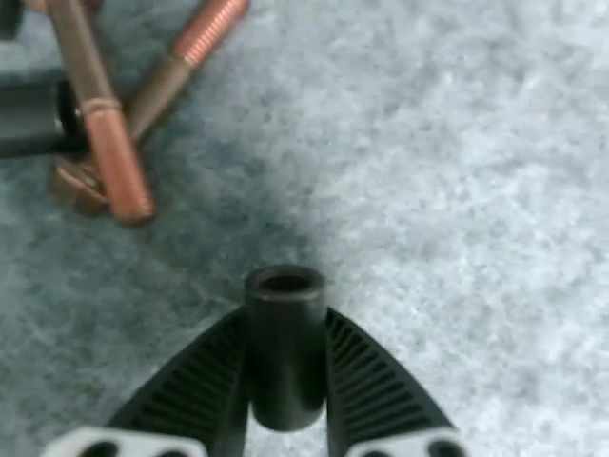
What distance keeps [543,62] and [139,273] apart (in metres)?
0.135

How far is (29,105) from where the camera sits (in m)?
0.102

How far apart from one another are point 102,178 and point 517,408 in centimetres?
13.3

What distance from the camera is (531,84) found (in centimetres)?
13.2

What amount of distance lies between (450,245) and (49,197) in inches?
4.44

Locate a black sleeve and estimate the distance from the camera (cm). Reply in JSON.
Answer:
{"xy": [284, 367], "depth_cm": 10.0}

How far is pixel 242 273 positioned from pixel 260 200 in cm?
2.1

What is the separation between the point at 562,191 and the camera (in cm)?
13.3

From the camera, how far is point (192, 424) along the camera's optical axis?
3.17 inches

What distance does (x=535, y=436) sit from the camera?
0.131 meters

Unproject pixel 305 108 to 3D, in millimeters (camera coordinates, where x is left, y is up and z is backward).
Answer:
(3, 35, -123)

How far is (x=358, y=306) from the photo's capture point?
12.5cm

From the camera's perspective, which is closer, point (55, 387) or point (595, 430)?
point (55, 387)

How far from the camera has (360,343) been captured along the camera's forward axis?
103 mm

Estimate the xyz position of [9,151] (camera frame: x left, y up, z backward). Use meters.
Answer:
(0.075, 0.019, -0.104)

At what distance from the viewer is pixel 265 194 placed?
4.79 inches
